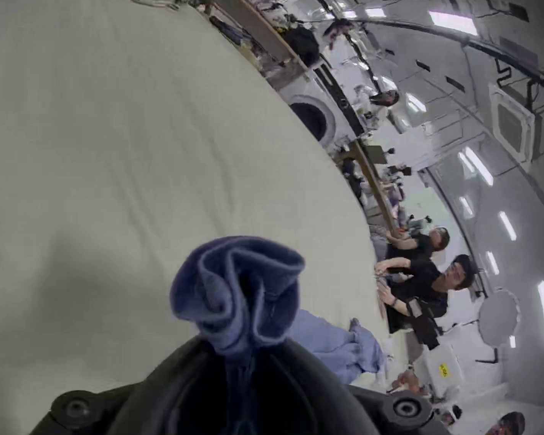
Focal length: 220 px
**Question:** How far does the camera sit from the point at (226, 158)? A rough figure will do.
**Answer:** Somewhere near 33 cm.

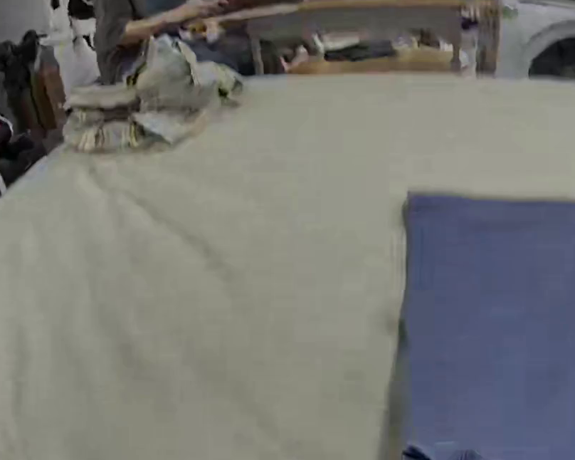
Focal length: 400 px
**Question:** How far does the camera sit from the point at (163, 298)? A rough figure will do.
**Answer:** Somewhere near 35 cm.

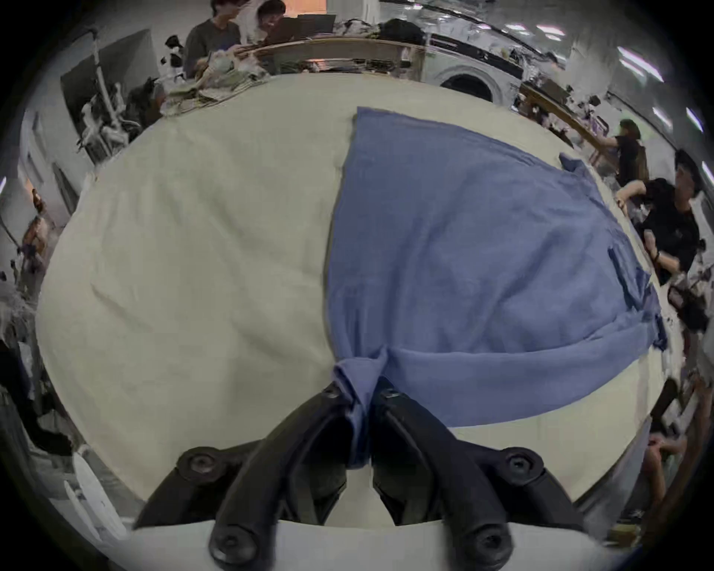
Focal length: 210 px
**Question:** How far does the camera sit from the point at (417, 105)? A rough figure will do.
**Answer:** Somewhere near 31 cm.

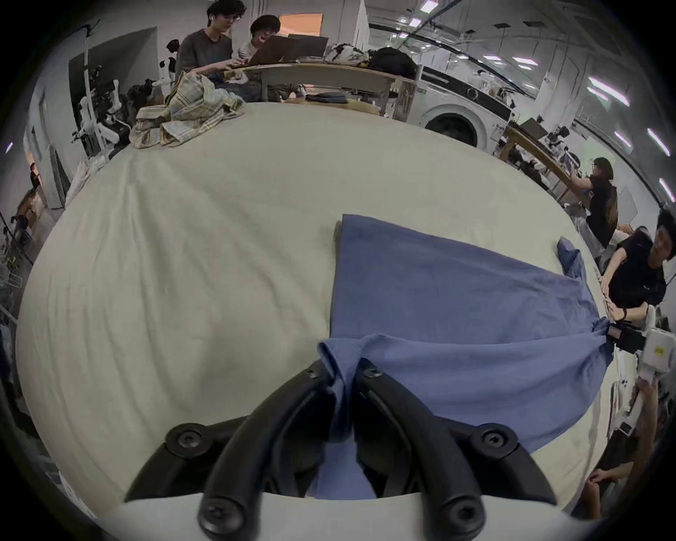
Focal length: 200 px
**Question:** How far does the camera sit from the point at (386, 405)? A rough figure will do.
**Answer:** Somewhere near 6 cm.

